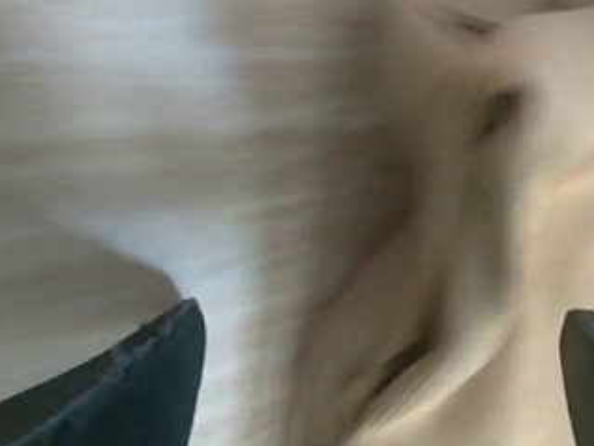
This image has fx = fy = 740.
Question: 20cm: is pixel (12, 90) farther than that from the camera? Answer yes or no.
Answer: no

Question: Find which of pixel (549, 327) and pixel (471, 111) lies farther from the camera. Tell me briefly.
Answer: As for pixel (549, 327) and pixel (471, 111), the farther away is pixel (549, 327).

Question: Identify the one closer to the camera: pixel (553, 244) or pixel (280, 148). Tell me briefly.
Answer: Of pixel (553, 244) and pixel (280, 148), the shallower in depth is pixel (280, 148).

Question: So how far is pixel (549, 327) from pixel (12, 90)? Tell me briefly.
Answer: In the real scene, pixel (549, 327) and pixel (12, 90) are separated by 14.7cm, point to point.

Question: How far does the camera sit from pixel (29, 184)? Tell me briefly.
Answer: In camera coordinates, pixel (29, 184) has a depth of 13.1cm.

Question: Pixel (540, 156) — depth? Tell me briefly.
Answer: Relative to the camera, pixel (540, 156) sits at a depth of 14.9cm.

